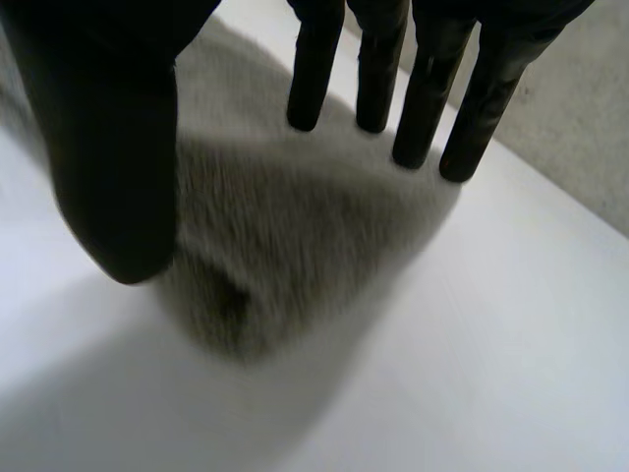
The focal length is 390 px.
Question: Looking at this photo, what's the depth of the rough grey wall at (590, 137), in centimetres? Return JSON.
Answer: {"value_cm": 52.5}

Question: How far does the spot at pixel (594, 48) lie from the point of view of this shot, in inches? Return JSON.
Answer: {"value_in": 20.0}

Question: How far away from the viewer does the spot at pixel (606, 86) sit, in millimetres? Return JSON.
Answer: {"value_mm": 507}

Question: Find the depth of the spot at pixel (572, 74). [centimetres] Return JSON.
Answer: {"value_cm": 52.8}

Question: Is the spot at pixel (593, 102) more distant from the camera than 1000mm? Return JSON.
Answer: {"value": false}

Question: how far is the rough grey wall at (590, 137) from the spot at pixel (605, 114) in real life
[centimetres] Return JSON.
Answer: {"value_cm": 3.2}

